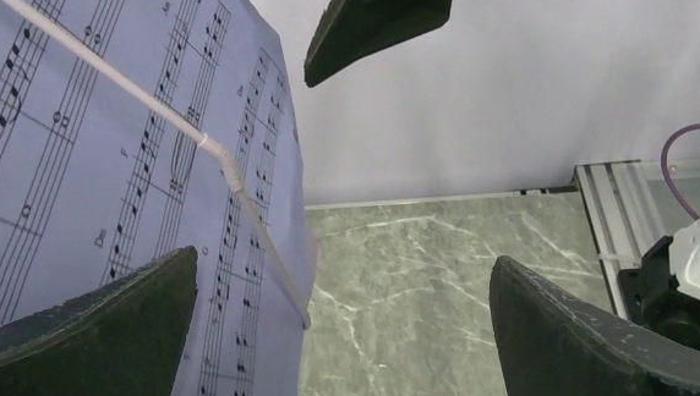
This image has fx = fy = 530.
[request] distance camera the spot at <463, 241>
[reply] 736 millimetres
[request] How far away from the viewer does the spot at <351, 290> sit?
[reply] 717 millimetres
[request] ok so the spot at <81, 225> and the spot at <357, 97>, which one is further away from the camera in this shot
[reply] The spot at <357, 97>
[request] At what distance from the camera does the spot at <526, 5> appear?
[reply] 604 millimetres
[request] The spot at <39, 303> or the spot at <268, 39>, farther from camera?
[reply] The spot at <268, 39>
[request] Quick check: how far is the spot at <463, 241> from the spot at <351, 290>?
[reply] 170 millimetres
